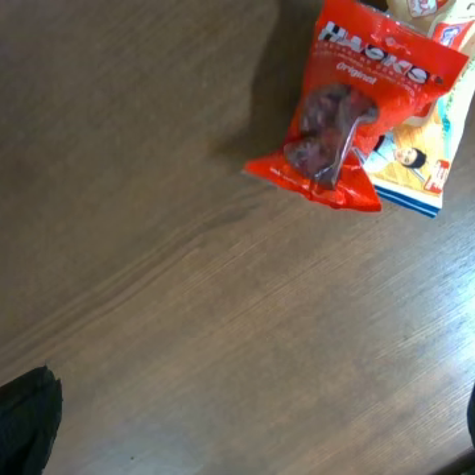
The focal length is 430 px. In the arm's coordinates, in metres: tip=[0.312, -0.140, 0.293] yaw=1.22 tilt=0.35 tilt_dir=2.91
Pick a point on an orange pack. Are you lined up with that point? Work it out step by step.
Orange pack: at (379, 70)
Going straight down, the gripper lands at: (278, 246)
Gap right in the image ~ 0.072 m
Gap up in the image ~ 0.135 m
Image right, in the arm's axes = (cos(yaw), sin(yaw)) = (cos(1.22), sin(1.22)) = (0.344, 0.939)
Image up, in the arm's axes = (-sin(yaw), cos(yaw)) = (-0.939, 0.344)
Move = gap right * image right + gap up * image up = 0.072 * (0.344, 0.939) + 0.135 * (-0.939, 0.344) = (-0.102, 0.114) m
New position = tip + move = (0.312, -0.140) + (-0.102, 0.114) = (0.210, -0.026) m
Length of the move = sqrt((-0.102)**2 + 0.114**2) = 0.153 m
Lined up (within 0.02 m)? 0.153 >= 0.02, so no
